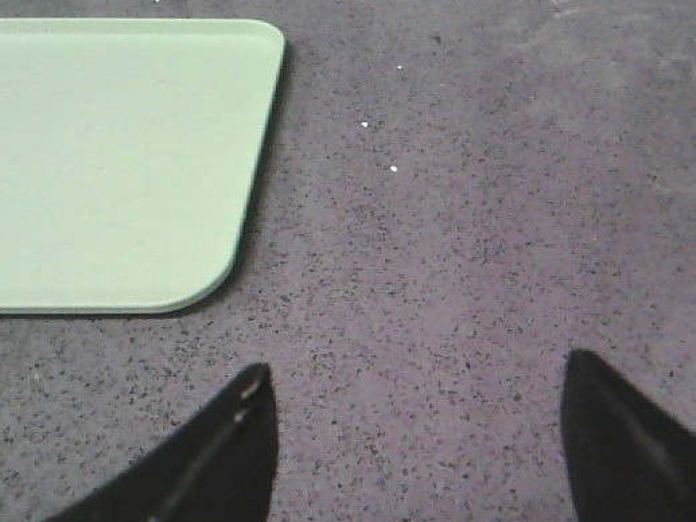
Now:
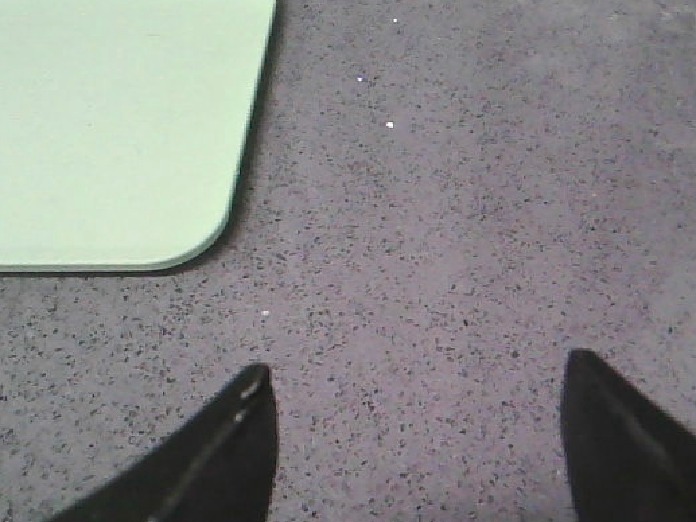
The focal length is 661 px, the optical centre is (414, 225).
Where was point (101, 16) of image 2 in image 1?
[114, 63]
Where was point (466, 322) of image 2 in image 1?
[468, 365]
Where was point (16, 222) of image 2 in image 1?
[27, 264]
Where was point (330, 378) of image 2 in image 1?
[333, 421]
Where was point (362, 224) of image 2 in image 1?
[366, 266]
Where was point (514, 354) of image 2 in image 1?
[516, 397]
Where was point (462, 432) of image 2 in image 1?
[464, 477]
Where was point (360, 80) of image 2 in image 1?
[364, 124]
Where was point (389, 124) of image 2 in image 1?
[393, 168]
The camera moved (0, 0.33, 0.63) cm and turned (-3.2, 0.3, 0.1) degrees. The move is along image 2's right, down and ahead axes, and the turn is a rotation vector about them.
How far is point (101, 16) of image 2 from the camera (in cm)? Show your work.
Same point in image 1: (114, 63)
Lens distortion: small
Without the rotation = (114, 63) rotated by (3.2, -0.3, -0.1) degrees = (105, 23)
Disparity in y = 23 - 16 = 7 px, too small to triangulate
Estimated depth ≈ 46.3 cm
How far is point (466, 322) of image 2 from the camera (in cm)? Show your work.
Same point in image 1: (468, 365)
Lens distortion: small
Without the rotation = (468, 365) rotated by (3.2, -0.3, -0.1) degrees = (464, 327)
Disparity in y = 327 - 322 = 5 px, too small to triangulate
Estimated depth ≈ 31.0 cm
